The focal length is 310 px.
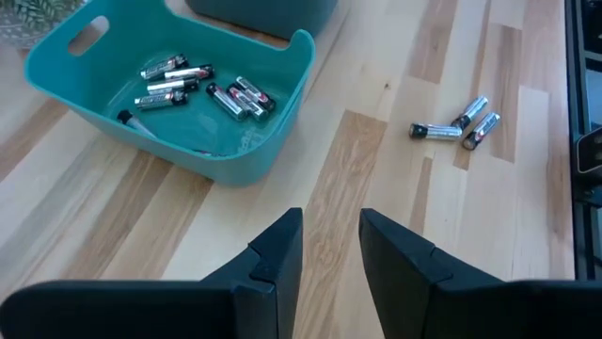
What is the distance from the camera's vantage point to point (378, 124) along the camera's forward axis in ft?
1.034

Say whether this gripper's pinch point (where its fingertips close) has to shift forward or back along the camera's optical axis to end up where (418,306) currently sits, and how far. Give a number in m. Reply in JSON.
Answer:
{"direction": "back", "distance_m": 0.047}

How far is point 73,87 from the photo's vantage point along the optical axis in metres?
0.268

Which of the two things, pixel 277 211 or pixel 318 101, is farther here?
pixel 318 101

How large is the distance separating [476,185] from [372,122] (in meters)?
0.117

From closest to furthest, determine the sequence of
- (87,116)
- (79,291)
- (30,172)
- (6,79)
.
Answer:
(79,291), (87,116), (30,172), (6,79)

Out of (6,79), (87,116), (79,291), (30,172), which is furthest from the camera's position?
(6,79)

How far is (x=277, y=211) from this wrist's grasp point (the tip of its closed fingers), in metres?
0.163

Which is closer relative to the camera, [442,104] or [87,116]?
[87,116]

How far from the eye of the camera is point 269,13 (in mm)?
339

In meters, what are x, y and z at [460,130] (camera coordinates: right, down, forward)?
(0.156, -0.043, 0.303)

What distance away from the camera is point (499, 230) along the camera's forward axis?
10.69 inches

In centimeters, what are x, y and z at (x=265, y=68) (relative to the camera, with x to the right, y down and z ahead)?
(-4.0, -10.8, 31.4)

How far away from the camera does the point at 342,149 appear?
0.300m

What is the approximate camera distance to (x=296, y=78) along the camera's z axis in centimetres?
30.0

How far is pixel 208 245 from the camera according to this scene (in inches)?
9.94

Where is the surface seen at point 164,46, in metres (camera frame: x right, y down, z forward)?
(-0.156, -0.141, 0.337)

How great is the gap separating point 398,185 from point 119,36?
12.14 inches

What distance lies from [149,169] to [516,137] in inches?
14.56

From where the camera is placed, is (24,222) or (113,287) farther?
(24,222)

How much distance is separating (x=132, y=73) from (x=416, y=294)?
0.357m

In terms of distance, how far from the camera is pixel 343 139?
305mm

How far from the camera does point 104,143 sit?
28.9cm

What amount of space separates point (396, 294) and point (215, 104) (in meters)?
0.286

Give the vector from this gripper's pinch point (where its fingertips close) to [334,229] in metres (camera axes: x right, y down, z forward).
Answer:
(0.016, 0.030, 0.155)

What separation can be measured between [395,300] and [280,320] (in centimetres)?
2.8

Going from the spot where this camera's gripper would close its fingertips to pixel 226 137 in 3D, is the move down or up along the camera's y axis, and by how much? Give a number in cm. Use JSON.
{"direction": "up", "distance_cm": 5.4}
